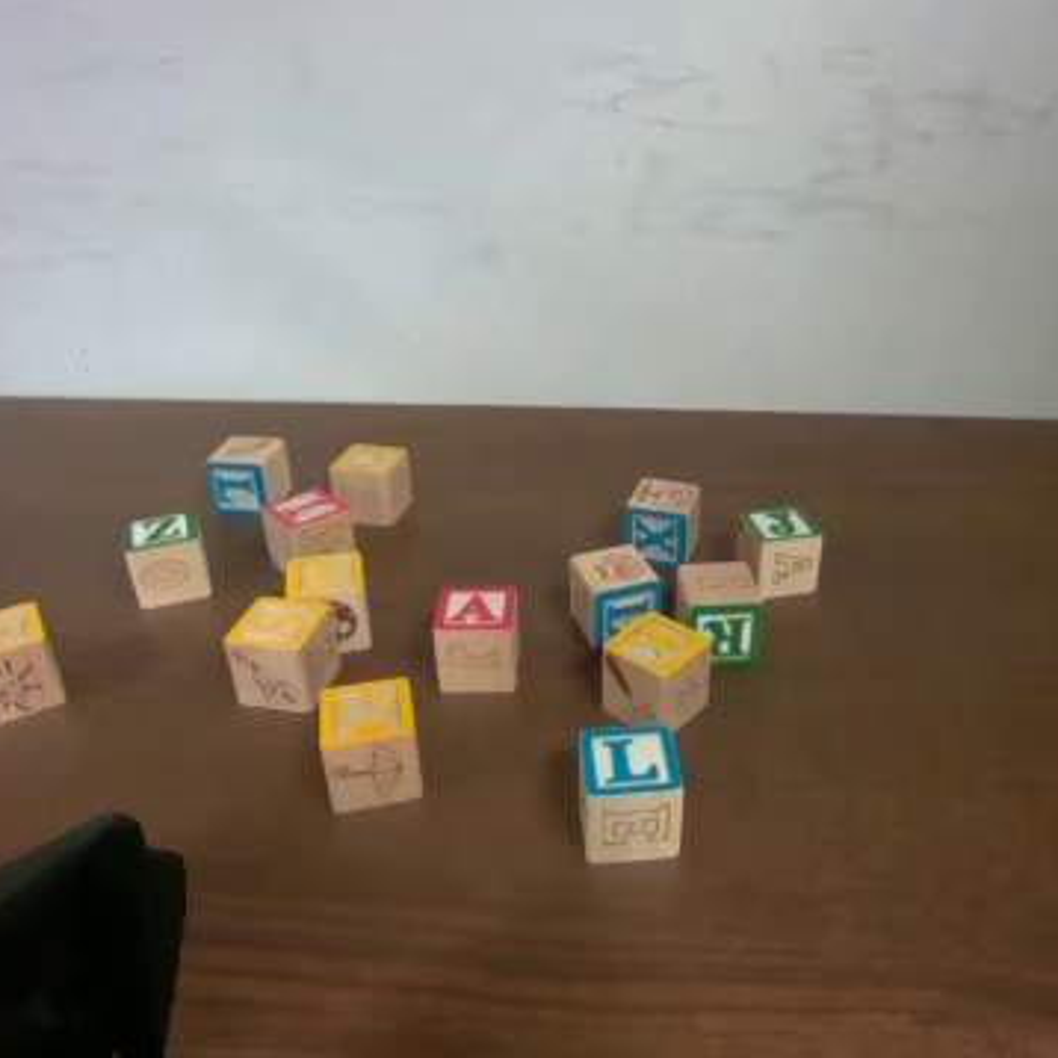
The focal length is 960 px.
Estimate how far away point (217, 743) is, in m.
0.353
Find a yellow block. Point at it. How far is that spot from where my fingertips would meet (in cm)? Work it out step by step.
Where the fingertips would meet: at (621, 874), depth ≈ 9.5 cm
Yellow block: at (367, 713), depth ≈ 32.2 cm
Ahead = object depth - fingertip depth = 32.2 - 9.5 = 22.7 cm
Right of the fingertips ≈ -8.6 cm
Down from the fingertips ≈ 2.9 cm
Total distance = √(ahead² + right² + down²) = √(22.7² + (-8.6)² + 2.9²) = 24.4 cm
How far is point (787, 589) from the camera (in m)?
0.444
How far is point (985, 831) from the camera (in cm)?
32.0
